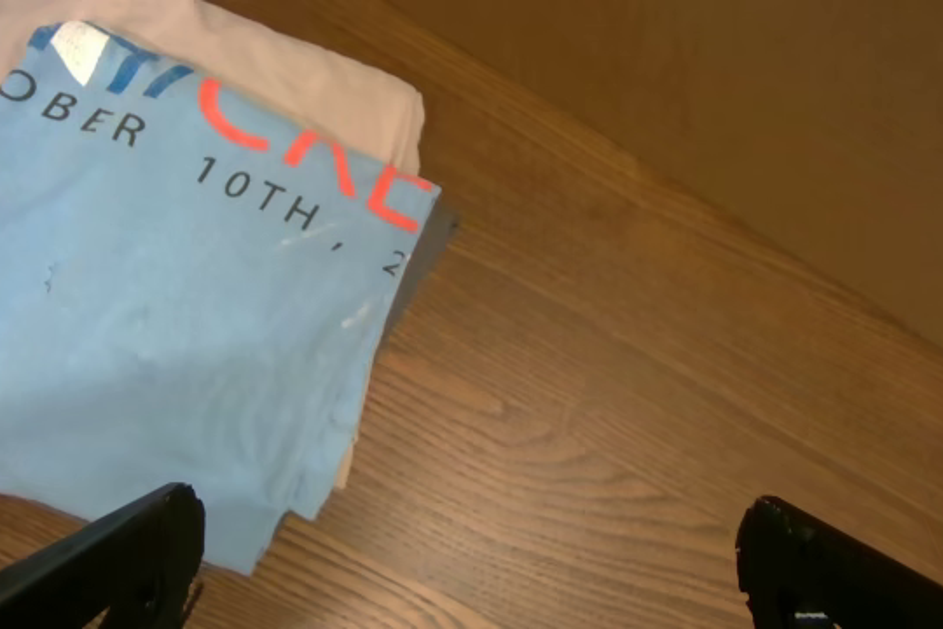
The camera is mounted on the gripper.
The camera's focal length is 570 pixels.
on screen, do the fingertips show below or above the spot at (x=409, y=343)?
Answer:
Below
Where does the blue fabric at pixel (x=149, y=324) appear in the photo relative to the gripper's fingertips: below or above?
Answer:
Above
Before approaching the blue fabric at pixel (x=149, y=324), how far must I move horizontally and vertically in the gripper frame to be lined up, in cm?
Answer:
left by 15.3 / down by 4.8
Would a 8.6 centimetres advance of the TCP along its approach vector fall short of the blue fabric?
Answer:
Yes
